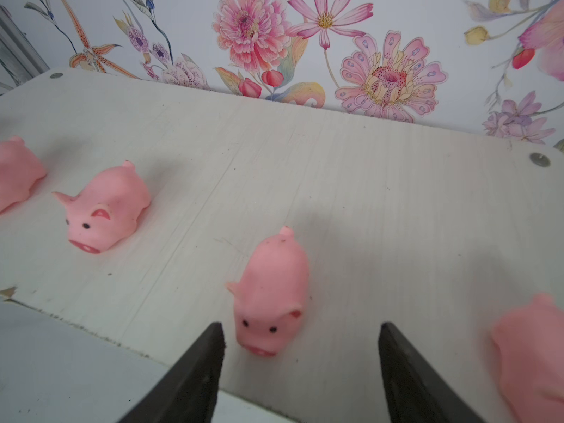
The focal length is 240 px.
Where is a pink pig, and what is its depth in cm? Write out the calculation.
Location: (104, 210)
Endpoints: (92, 179), (119, 240)
Apparent size = √((119 - 92)² + (240 - 179)²) = 67 px
Actual size ≈ 3.5 cm
Distance from the camera = focal length · actual size / apparent size = 240 · 3.5 / 67 = 12.5 cm
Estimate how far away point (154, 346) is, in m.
0.107
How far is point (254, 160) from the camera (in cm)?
17.7
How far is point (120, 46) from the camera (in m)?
0.429
